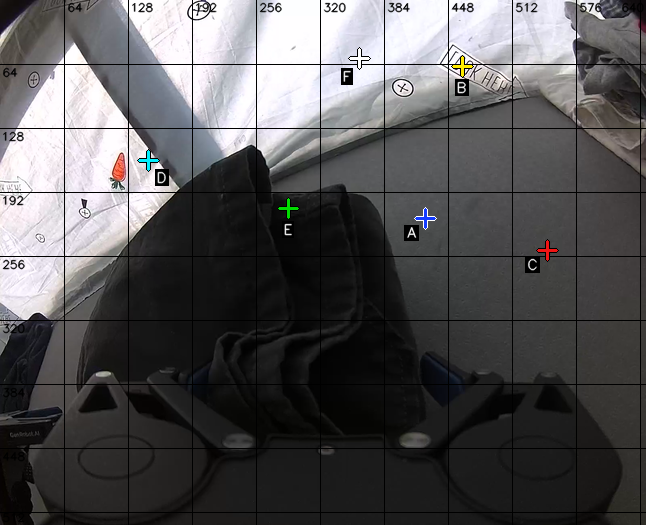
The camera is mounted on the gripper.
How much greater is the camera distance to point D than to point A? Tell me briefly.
Depth difference is 4.8 in.
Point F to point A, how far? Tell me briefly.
It's about 9.1 in.
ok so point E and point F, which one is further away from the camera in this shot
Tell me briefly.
Point F.
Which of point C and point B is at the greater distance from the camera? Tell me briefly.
That would be point B.
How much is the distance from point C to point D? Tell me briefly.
19.4 in or so.
